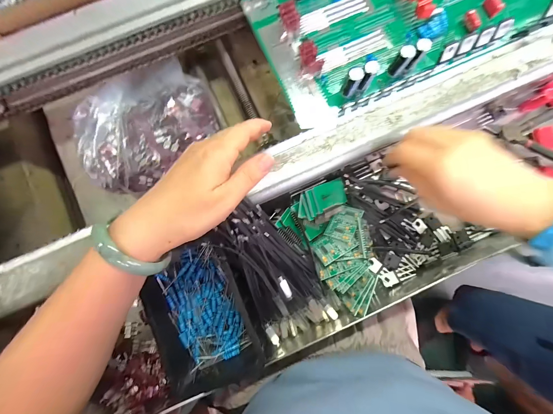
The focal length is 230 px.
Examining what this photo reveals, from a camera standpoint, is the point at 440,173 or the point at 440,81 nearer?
the point at 440,173

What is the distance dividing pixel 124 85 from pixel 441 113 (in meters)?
0.394

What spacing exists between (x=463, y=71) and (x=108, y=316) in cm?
42.7

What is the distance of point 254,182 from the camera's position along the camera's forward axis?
0.190 metres

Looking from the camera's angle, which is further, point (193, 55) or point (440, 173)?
point (193, 55)

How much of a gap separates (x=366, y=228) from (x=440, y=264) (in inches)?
3.86

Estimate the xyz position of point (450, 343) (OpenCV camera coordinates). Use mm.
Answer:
(633, 499, 847)

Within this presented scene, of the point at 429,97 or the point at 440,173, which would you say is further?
the point at 429,97

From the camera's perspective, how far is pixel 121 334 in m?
0.272

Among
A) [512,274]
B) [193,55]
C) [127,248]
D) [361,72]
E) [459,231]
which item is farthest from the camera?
[512,274]

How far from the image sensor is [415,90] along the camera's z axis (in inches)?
10.30

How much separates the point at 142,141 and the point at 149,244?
0.194 meters

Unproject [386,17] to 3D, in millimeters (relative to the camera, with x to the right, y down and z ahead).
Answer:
(132, -228, 279)

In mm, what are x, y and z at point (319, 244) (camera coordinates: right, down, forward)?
(50, 43, 271)

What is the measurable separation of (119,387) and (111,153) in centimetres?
27.3

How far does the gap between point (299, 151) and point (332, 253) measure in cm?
11.8

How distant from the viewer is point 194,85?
30.9cm

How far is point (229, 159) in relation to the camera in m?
0.180

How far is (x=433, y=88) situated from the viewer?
258mm

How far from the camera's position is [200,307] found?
0.263 m

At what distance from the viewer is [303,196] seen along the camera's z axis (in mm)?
269

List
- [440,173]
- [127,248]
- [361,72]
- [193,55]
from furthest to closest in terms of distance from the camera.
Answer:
[193,55]
[361,72]
[440,173]
[127,248]

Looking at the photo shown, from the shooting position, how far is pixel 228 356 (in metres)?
0.251
